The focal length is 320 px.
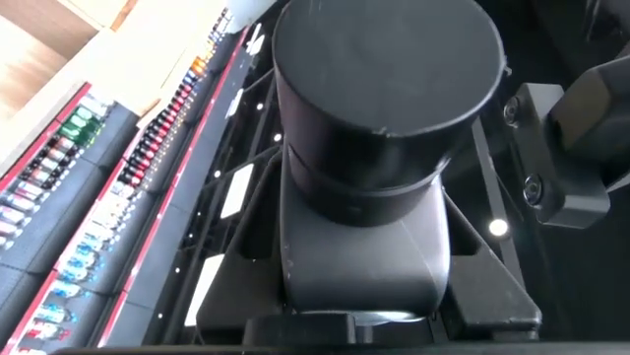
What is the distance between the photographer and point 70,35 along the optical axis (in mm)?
703
